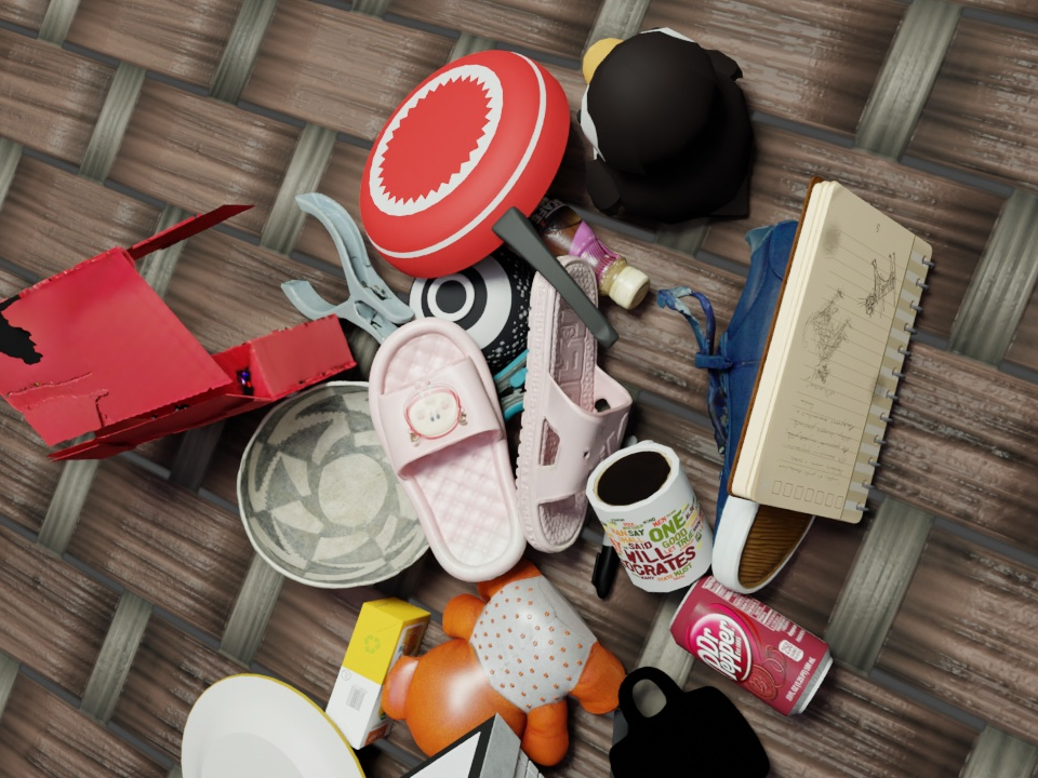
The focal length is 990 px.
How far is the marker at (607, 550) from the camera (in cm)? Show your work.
Edges: (635, 436), (599, 598)
Physical size parallel to the image plane ≈ 13.9 cm
Size in pixels = sqrt((635 - 599)^2 + (598 - 436)^2) = 166 px
Distance from the camera = focal length * physical size / size in pixels = 990 * 13.9 / 166 = 82.9 cm
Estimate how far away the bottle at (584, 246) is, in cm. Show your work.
Edges: (536, 208), (642, 302)
Physical size parallel to the image plane ≈ 12.0 cm
Size in pixels = sqrt((642 - 536)^2 + (302 - 208)^2) = 142 px
Distance from the camera = focal length * physical size / size in pixels = 990 * 12.0 / 142 = 83.7 cm
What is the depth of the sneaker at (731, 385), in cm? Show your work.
Edges: (748, 232), (766, 585)
Physical size parallel to the image plane ≈ 27.6 cm
Size in pixels = sqrt((766 - 748)^2 + (585 - 232)^2) = 353 px
Distance from the camera = focal length * physical size / size in pixels = 990 * 27.6 / 353 = 77.4 cm
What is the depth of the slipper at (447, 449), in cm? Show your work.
Edges: (410, 321), (489, 581)
Physical size parallel to the image plane ≈ 22.2 cm
Size in pixels = sqrt((489 - 410)^2 + (581 - 321)^2) = 272 px
Distance from the camera = focal length * physical size / size in pixels = 990 * 22.2 / 272 = 80.8 cm
